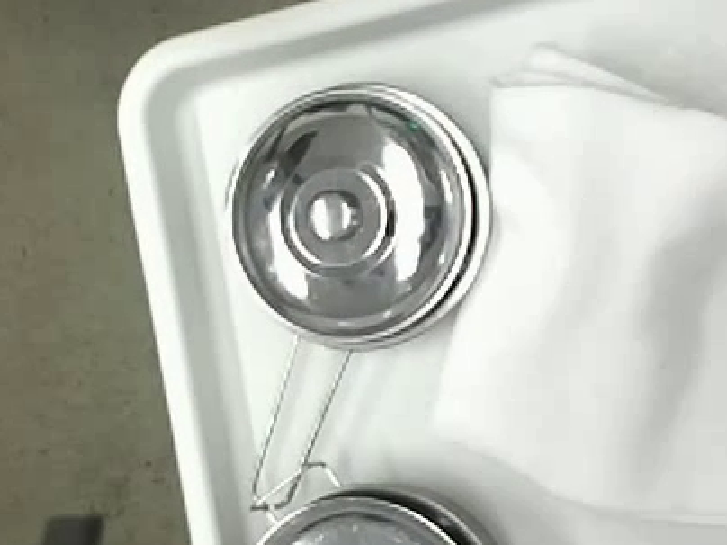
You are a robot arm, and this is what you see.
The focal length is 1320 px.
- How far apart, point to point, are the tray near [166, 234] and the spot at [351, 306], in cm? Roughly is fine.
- They're about 8 cm apart.
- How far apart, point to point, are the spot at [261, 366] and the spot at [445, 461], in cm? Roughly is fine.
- They're about 8 cm apart.
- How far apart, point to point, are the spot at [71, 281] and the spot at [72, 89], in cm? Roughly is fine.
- They're about 21 cm apart.
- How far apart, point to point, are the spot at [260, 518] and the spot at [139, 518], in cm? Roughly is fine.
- They're about 93 cm apart.
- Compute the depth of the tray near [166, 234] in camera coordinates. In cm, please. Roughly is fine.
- That's 53 cm.
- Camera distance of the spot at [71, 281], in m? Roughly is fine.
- The depth is 1.45 m.
